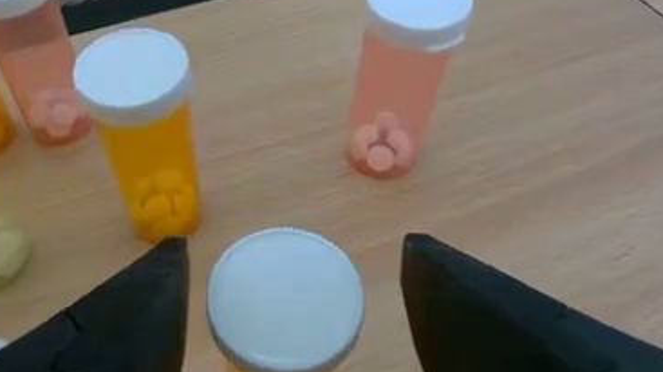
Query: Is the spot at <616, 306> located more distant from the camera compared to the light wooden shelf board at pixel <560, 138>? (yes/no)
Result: no
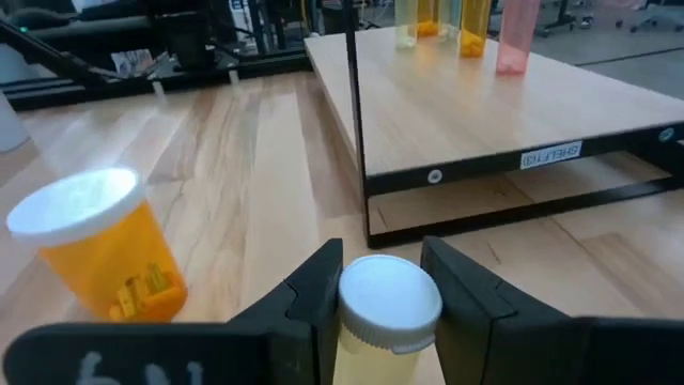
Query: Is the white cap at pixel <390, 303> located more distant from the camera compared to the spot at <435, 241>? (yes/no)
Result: no
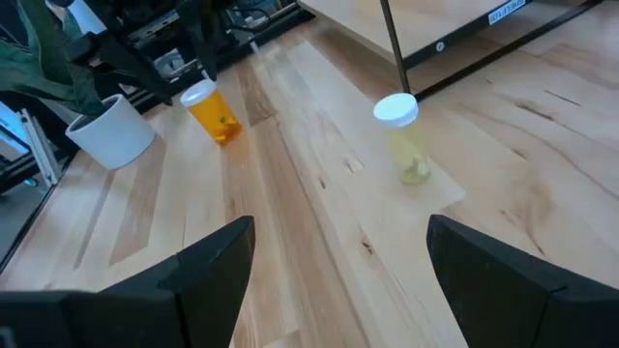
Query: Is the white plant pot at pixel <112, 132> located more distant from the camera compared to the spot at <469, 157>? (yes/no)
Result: yes
